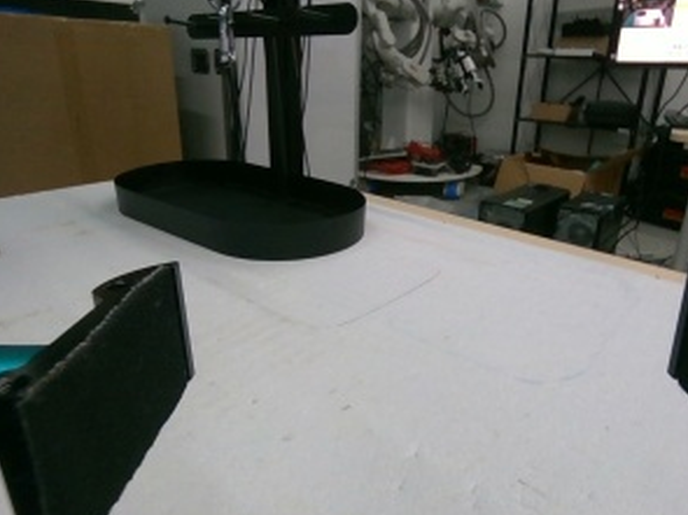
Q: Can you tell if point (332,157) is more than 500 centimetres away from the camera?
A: no
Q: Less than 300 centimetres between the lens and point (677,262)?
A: yes
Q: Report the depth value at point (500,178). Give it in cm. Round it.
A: roughly 262 centimetres
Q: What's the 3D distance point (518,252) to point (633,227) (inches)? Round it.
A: roughly 93 inches
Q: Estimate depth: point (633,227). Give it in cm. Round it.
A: roughly 242 centimetres
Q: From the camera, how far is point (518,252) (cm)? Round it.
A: roughly 43 centimetres
